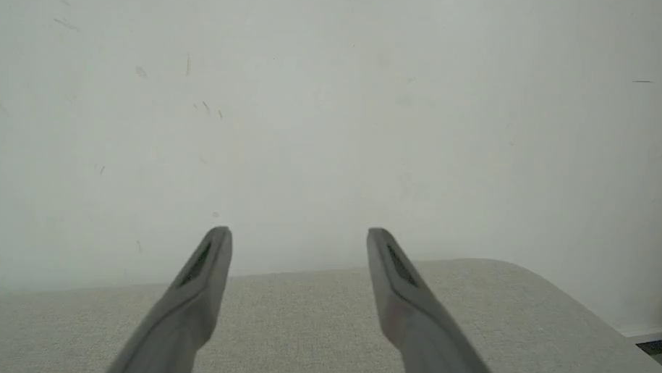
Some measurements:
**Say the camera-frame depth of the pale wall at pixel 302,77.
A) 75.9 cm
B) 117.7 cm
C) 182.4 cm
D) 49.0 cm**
D) 49.0 cm

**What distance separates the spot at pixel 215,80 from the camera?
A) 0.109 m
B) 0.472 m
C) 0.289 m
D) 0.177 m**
B) 0.472 m

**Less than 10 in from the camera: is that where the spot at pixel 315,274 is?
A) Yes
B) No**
B) No

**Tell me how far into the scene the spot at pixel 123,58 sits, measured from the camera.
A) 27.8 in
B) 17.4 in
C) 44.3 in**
B) 17.4 in

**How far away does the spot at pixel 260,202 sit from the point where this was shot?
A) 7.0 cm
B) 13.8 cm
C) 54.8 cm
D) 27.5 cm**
C) 54.8 cm

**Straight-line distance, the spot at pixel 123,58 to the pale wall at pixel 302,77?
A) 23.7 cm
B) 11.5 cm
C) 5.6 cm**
A) 23.7 cm

